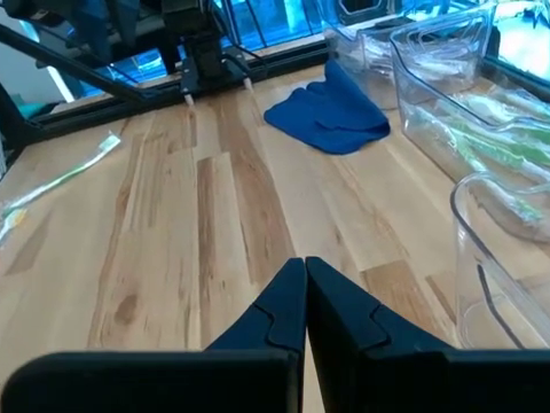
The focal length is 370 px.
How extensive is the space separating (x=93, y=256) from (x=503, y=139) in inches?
16.91

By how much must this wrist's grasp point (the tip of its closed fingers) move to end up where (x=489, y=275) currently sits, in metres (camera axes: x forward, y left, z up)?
(0.160, -0.146, -0.032)

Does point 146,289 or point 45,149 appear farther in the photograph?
point 45,149

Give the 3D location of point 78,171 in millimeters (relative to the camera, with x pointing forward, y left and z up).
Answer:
(529, 281, 50)

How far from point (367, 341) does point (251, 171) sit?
15.40 inches

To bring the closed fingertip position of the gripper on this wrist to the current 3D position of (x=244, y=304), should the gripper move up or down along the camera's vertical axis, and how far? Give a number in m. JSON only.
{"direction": "down", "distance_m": 0.059}

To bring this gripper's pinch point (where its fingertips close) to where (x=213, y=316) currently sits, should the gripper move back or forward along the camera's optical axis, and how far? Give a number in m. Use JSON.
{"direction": "forward", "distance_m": 0.185}

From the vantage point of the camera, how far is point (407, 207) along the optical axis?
0.343 metres

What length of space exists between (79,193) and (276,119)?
28.4 centimetres

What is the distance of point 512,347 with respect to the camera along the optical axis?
22.9 centimetres

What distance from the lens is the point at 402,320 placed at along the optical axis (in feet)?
0.220

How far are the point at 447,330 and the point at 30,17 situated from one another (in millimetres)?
475

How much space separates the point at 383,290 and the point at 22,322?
0.314 metres

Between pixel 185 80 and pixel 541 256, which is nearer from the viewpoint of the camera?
pixel 541 256

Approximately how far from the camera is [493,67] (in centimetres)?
48.2

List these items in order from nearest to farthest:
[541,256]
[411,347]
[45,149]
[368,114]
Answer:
1. [411,347]
2. [541,256]
3. [368,114]
4. [45,149]

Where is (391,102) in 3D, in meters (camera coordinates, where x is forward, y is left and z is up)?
(0.495, -0.155, 0.138)

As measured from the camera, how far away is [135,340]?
290mm

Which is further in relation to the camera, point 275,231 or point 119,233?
point 119,233

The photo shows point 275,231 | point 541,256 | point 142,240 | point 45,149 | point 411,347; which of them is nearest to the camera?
point 411,347

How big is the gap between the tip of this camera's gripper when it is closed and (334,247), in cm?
22.0

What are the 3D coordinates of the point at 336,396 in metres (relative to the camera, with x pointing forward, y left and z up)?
(0.073, -0.012, -0.037)

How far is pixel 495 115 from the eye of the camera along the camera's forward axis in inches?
15.62

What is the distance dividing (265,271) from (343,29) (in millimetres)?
435

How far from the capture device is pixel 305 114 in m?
0.523

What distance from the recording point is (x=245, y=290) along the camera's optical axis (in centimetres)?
30.6

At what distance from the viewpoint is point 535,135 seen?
0.355 meters
